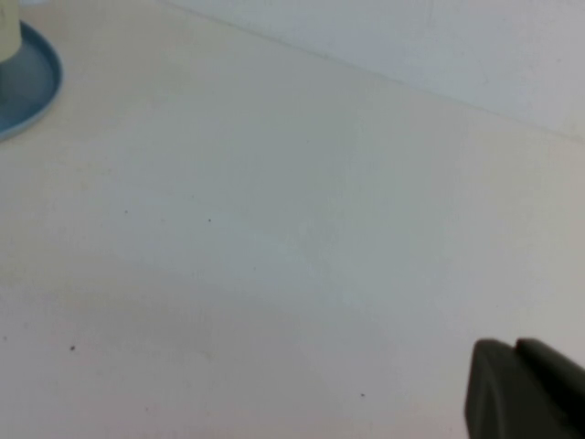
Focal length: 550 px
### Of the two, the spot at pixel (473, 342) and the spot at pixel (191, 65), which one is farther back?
The spot at pixel (191, 65)

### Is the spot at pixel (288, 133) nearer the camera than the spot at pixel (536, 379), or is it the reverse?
The spot at pixel (536, 379)

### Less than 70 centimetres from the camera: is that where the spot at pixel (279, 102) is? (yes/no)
Yes

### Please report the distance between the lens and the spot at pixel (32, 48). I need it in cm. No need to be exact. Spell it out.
Thirty-five centimetres

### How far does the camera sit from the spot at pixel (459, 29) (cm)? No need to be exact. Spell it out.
Forty-five centimetres

